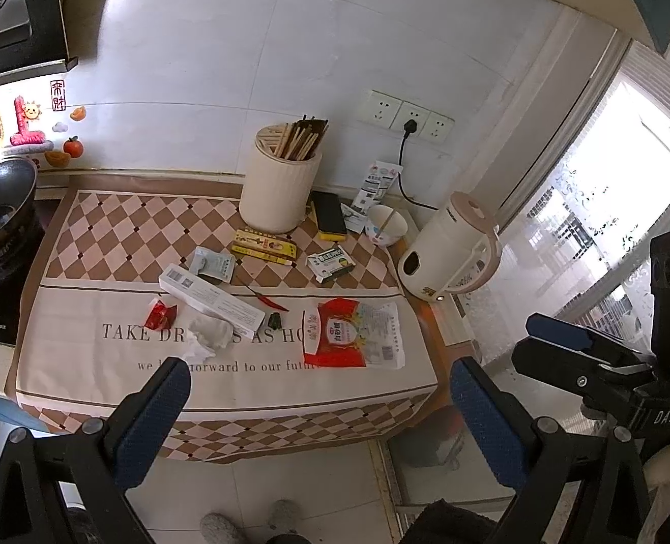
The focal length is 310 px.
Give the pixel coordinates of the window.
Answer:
(633, 187)

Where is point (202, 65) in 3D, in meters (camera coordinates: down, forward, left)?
(-0.419, 0.483, 0.263)

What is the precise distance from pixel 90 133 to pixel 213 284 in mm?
486

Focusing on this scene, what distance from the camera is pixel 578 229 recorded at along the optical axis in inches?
22.36

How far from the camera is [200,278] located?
543mm

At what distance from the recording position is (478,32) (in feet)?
1.69

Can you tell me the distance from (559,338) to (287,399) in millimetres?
436

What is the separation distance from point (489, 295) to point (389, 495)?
92.0cm

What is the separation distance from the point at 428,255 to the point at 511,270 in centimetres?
29.2

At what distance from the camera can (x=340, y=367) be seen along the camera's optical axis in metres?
0.57

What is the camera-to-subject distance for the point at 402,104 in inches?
26.56

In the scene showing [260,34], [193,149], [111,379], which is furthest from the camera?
[193,149]

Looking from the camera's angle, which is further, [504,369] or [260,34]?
[504,369]

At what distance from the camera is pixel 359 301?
682 millimetres

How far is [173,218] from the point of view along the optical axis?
64.5 centimetres

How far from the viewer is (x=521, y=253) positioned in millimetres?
731

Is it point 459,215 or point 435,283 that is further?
point 435,283

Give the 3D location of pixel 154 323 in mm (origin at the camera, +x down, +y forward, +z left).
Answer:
(94, 480, 320)
